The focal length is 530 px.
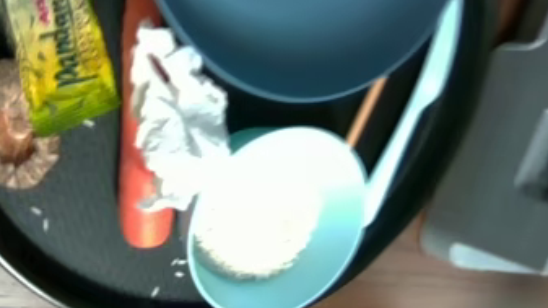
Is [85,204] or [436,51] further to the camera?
[436,51]

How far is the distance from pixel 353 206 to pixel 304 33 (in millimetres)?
109

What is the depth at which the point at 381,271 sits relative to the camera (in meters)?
0.437

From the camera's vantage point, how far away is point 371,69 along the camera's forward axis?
12.22 inches

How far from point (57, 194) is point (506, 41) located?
1.123 feet

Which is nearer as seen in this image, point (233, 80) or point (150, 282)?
point (233, 80)

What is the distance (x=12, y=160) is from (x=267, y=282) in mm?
179

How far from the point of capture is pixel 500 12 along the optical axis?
0.414 metres

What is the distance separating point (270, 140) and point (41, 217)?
0.432 feet

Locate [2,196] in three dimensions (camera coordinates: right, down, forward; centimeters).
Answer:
(-14.2, 2.2, 25.9)

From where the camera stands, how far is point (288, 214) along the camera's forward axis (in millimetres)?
346

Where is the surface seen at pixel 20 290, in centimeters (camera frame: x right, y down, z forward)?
(-14.6, 7.8, 28.3)

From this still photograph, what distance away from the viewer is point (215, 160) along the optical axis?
10.08 inches

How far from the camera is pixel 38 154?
24.5 centimetres

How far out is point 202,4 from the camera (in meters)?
0.284

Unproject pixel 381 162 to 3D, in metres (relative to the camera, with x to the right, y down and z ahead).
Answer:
(0.074, 0.006, 0.386)

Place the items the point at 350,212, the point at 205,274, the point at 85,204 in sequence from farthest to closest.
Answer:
1. the point at 350,212
2. the point at 205,274
3. the point at 85,204

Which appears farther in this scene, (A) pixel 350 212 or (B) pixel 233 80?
(A) pixel 350 212

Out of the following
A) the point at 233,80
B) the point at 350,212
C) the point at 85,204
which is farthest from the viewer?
the point at 350,212

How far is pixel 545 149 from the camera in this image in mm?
387

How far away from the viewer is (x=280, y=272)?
1.149ft

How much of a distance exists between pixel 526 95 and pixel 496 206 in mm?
80
